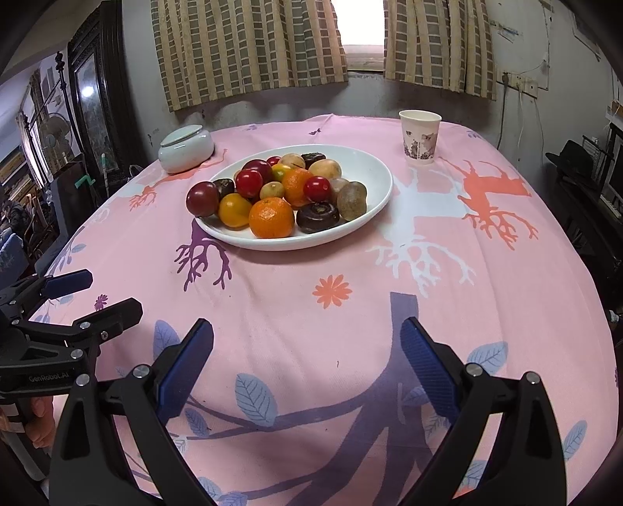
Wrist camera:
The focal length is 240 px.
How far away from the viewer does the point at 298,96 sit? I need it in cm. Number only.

90.1

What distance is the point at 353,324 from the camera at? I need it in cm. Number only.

17.6

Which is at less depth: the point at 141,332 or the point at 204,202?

point at 141,332

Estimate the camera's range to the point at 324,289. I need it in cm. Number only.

20.3

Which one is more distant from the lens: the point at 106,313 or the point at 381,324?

point at 381,324

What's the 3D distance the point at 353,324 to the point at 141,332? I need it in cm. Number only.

20.3

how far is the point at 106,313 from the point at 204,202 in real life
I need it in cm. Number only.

16.1

